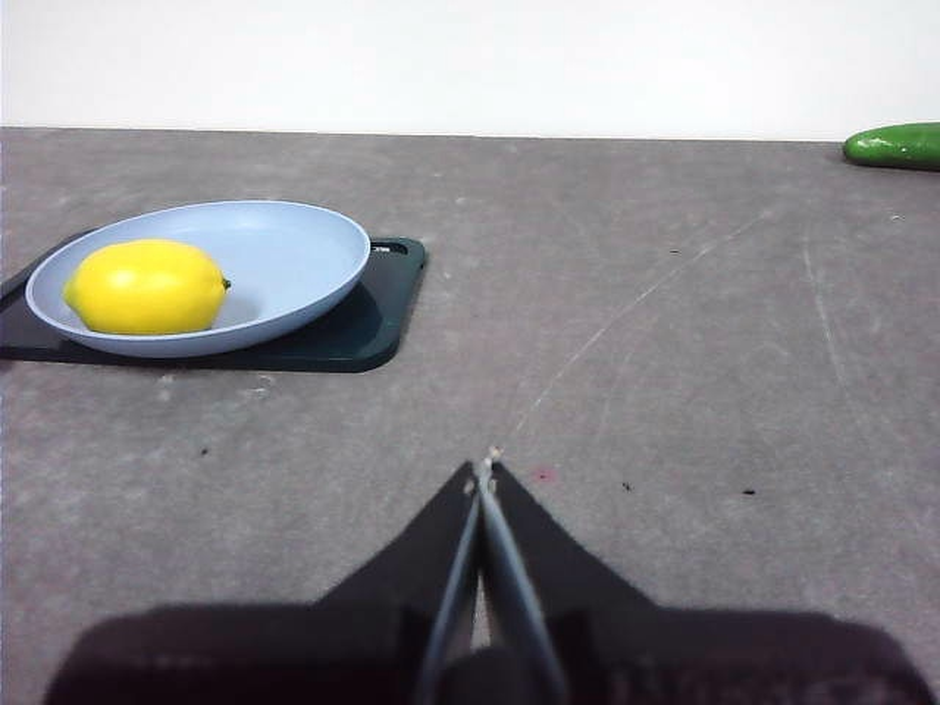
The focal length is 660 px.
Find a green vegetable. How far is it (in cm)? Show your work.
Pixel: (895, 146)
Edges: (890, 125), (890, 168)
Size in pixels = 168 - 125 = 43 px
Real size ≈ 4.0 cm
Distance from the camera = focal length × real size / size in pixels = 660 × 4.0 / 43 = 61.4 cm
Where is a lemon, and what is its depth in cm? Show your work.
Pixel: (146, 287)
Edges: (146, 240), (146, 335)
Size in pixels = 335 - 240 = 95 px
Real size ≈ 5.1 cm
Distance from the camera = focal length × real size / size in pixels = 660 × 5.1 / 95 = 35.4 cm
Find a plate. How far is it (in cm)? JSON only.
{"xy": [301, 253], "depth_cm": 45.9}
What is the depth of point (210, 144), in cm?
70.7
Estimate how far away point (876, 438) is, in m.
0.316
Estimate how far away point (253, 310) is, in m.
0.410
